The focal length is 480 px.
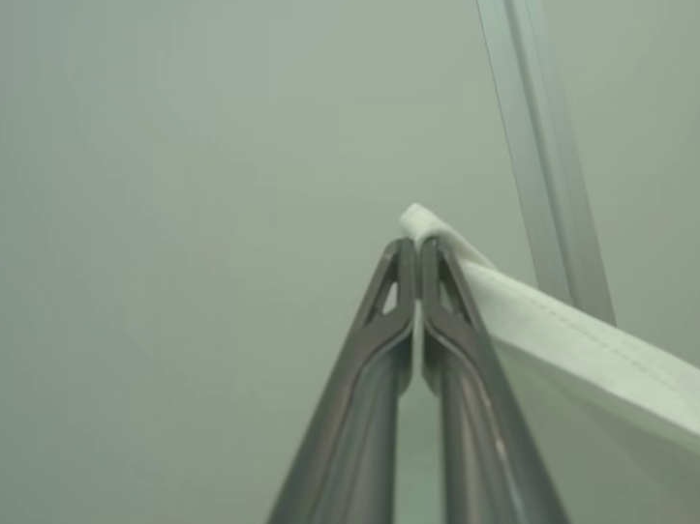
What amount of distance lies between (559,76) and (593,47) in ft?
0.165

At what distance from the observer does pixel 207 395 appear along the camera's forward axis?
38.5 cm

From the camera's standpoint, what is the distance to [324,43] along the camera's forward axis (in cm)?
42.2

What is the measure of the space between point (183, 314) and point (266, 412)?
3.94 inches

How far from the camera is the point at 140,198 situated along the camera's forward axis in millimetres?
381

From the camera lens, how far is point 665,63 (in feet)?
1.406

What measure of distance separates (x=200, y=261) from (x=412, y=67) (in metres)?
0.255

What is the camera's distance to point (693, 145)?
421mm

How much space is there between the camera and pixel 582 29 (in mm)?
427

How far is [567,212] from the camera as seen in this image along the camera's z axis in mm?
409

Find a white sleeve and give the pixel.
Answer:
[652,389]

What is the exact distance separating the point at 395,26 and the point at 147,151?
0.807 ft

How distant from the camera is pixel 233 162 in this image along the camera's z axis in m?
0.398

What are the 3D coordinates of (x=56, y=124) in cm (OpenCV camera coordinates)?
(-22.7, -10.8, 38.1)

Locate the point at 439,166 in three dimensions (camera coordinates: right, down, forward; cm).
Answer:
(8.0, -8.6, 41.6)

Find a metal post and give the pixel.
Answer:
(532, 108)
